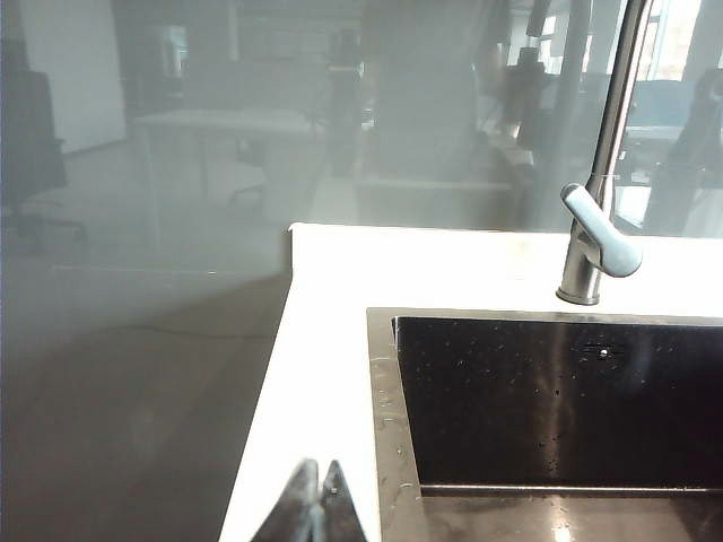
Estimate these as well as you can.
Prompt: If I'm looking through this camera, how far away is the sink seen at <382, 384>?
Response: About 39.1 cm

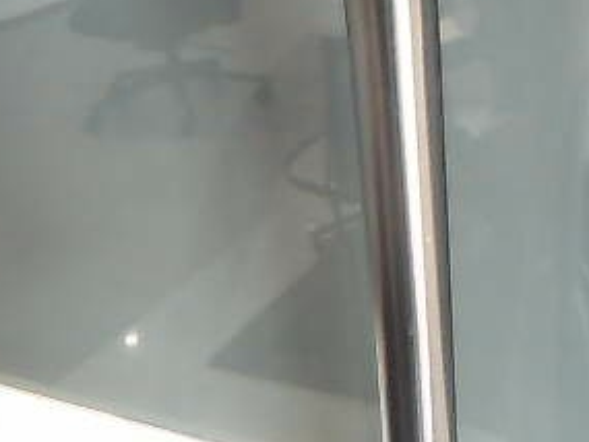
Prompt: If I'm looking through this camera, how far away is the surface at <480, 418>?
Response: About 37.0 cm

